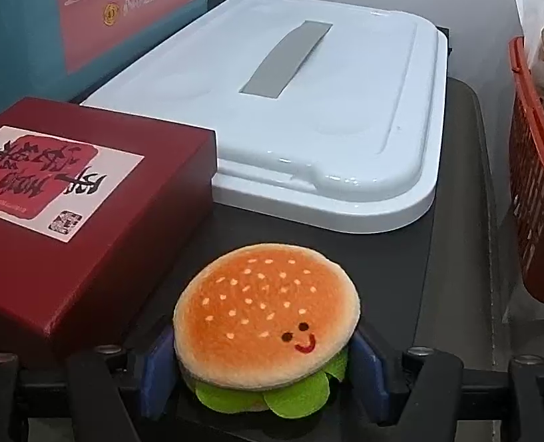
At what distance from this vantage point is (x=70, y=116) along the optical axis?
0.671 ft

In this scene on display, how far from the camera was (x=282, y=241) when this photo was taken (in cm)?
21.0

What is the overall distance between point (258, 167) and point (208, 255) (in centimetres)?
4.9

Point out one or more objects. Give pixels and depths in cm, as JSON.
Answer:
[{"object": "red box", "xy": [39, 220], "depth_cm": 15.4}, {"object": "plush burger", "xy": [267, 322], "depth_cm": 12.7}, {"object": "dark desktop", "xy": [386, 279], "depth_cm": 19.5}]

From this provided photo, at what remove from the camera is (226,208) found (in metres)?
0.223

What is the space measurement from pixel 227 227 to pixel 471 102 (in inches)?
12.18

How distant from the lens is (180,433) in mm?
155

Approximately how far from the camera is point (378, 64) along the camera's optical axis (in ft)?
0.996

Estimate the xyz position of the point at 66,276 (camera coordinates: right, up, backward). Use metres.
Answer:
(-0.061, -0.017, -0.138)

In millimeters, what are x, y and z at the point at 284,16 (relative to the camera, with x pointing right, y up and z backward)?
(10, 162, -371)

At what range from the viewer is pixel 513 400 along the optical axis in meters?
0.074

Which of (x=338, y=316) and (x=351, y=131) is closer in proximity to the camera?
(x=338, y=316)

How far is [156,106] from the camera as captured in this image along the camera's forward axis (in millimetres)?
255

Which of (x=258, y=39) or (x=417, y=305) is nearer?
(x=417, y=305)

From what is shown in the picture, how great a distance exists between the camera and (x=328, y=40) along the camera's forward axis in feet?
1.097

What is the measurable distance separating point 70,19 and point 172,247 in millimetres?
169

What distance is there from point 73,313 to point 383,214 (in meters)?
0.132

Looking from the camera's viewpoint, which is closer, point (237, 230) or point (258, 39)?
point (237, 230)
